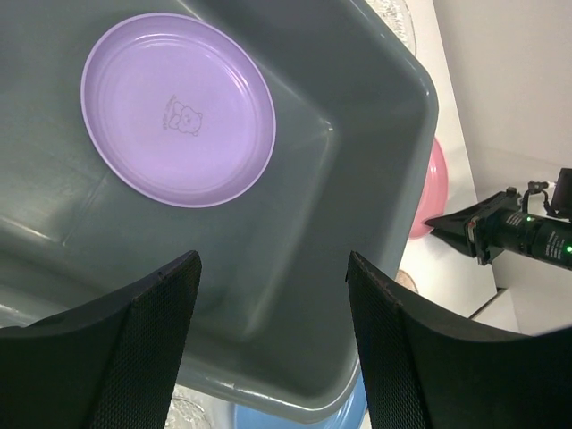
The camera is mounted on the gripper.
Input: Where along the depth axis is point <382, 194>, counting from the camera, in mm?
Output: 373 millimetres
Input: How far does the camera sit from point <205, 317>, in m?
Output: 0.375 metres
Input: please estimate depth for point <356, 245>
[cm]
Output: 36.7 centimetres
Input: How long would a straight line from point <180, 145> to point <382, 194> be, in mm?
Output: 213 millimetres
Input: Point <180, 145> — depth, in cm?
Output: 34.8 centimetres
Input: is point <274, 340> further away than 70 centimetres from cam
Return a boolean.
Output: false
